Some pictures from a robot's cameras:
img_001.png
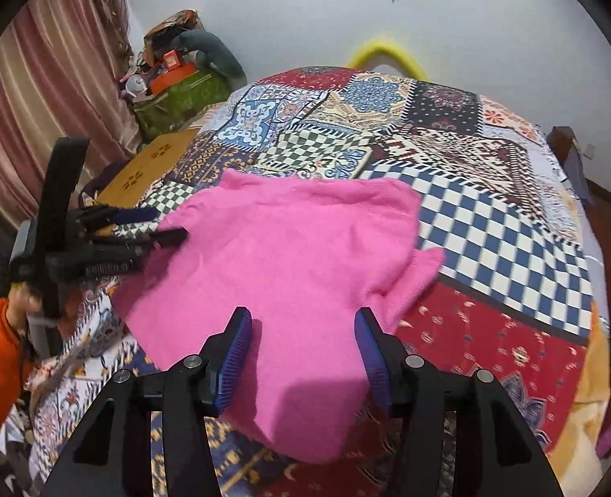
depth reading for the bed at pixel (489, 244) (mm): 153
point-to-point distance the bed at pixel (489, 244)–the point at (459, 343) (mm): 86
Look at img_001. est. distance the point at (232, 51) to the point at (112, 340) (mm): 1670
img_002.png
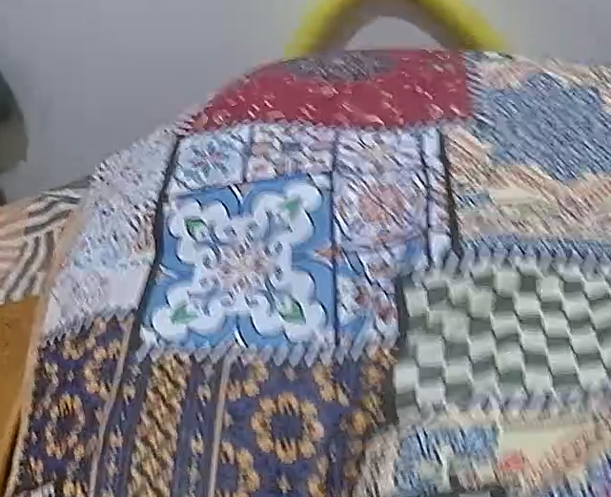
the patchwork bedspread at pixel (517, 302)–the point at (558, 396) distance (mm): 71
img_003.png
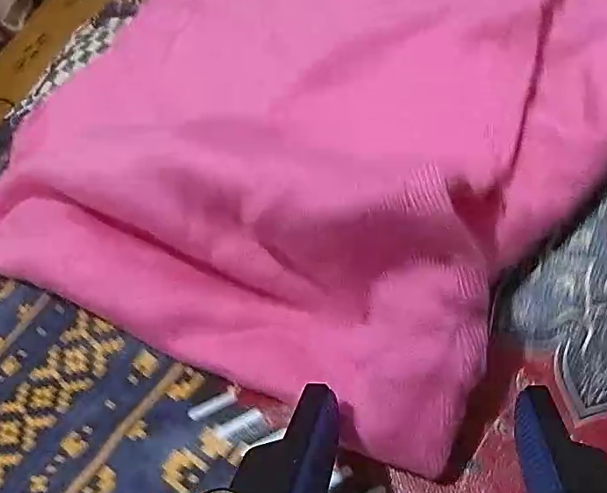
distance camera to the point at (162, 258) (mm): 174
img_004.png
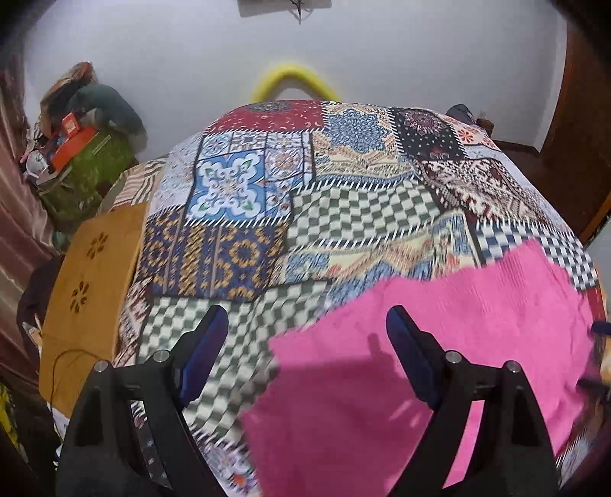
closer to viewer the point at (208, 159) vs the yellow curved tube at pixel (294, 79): point at (208, 159)
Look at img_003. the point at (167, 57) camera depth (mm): 241
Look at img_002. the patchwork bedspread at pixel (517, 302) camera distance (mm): 326
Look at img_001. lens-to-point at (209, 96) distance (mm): 1259
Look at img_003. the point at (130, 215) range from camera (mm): 173
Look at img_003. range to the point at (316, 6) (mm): 206
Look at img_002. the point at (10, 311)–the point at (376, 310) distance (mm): 385
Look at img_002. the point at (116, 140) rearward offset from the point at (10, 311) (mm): 838
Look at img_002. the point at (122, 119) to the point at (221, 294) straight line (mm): 1069
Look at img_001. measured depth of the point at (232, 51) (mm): 1155
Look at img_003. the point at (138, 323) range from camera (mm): 168
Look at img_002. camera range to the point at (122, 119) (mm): 1343
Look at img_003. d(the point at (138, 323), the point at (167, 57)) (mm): 134
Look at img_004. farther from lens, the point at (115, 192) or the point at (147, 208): point at (115, 192)
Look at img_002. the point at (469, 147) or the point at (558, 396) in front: point at (558, 396)
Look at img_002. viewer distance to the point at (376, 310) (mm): 368
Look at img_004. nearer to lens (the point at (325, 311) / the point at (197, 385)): point at (197, 385)
